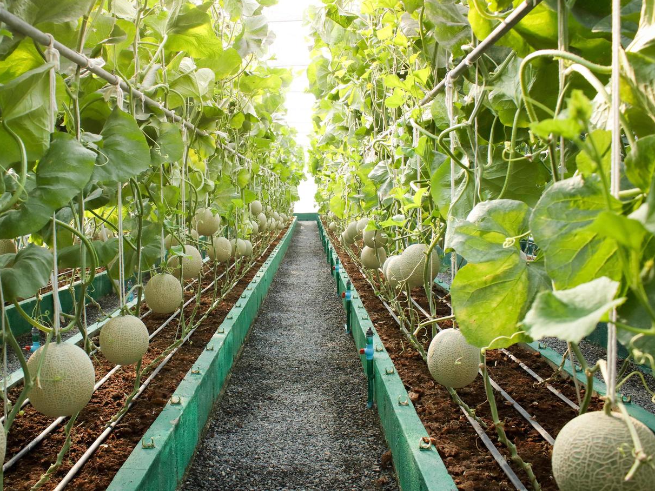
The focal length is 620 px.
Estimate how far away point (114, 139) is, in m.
1.45
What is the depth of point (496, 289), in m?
1.03
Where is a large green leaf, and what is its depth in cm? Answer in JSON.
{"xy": [12, 281], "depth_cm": 111.1}
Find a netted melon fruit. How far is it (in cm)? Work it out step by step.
Location: (60, 379)
Endpoints: (59, 416), (63, 342)
Size in pixels = sqrt((63 - 59)^2 + (416 - 342)^2) = 74 px
True size: about 14.3 cm
Distance from the camera = focal length * true size / size in pixels = 620 * 14.3 / 74 = 119.8 cm
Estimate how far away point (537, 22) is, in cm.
112.4
